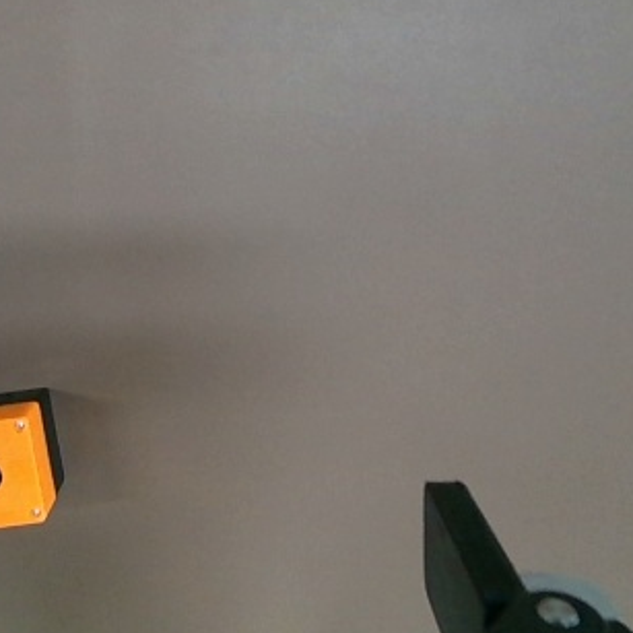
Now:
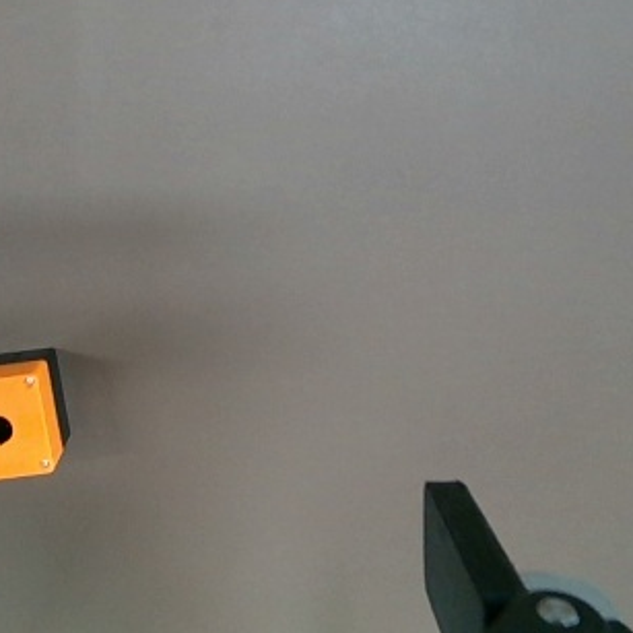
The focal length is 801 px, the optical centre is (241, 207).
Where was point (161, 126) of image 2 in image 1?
[158, 155]
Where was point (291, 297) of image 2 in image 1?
[295, 334]
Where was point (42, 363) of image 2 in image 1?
[33, 405]
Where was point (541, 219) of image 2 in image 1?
[557, 250]
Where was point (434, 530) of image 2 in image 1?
on the gripper
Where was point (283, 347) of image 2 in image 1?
[287, 386]
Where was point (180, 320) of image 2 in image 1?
[179, 358]
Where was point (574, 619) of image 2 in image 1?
on the gripper
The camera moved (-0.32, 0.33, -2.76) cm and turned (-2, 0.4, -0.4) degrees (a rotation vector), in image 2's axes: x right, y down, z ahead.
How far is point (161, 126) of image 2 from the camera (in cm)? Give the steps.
Match in image 1: (158, 155)
Lens distortion: small
Without the rotation = (158, 155) rotated by (2, -0.4, 0.4) degrees = (153, 126)
Disparity in x = 153 - 161 = -8 px, too small to triangulate
Estimated depth ≈ 61.6 cm
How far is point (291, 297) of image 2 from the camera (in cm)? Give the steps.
Match in image 1: (295, 334)
Lens distortion: small
Without the rotation = (295, 334) rotated by (2, -0.4, 0.4) degrees = (288, 306)
Disparity in y = 306 - 297 = 9 px, too small to triangulate
Estimated depth ≈ 63.7 cm
